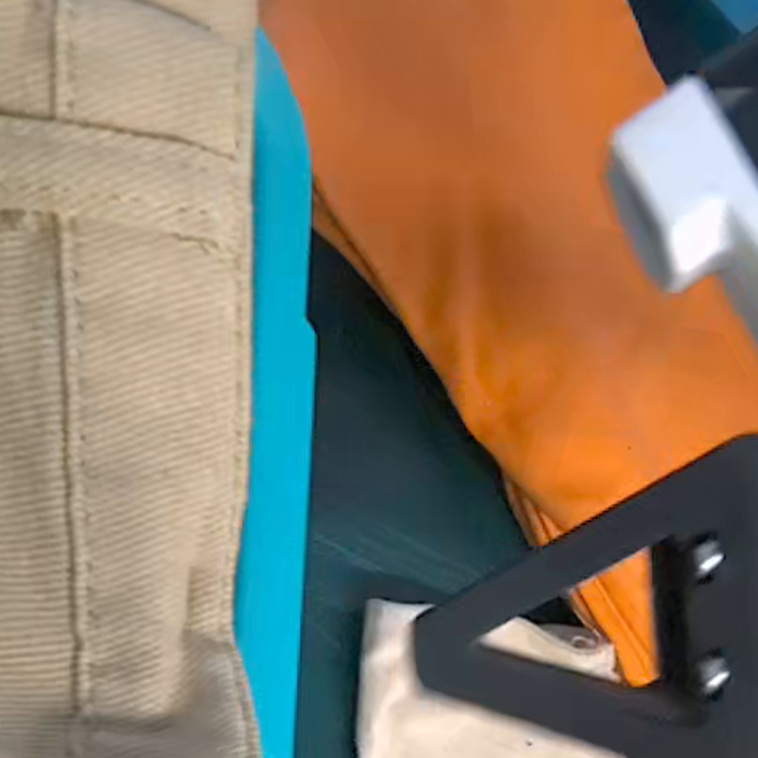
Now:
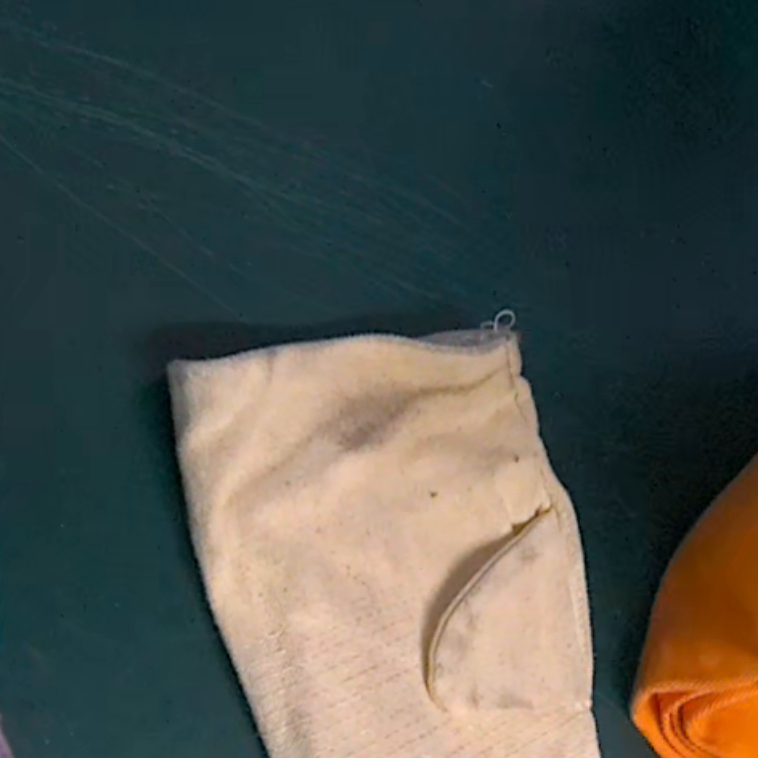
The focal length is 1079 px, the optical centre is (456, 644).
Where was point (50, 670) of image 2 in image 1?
out of view
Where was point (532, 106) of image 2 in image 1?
hidden
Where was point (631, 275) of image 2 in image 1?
hidden
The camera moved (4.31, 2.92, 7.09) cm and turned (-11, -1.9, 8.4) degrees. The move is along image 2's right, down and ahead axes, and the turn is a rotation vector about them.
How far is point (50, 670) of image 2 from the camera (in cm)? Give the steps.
In image 1: out of view, so can't triangulate
Depth ≈ 25.9 cm
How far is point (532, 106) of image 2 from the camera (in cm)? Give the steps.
In image 1: hidden, so can't triangulate
Depth ≈ 38.3 cm
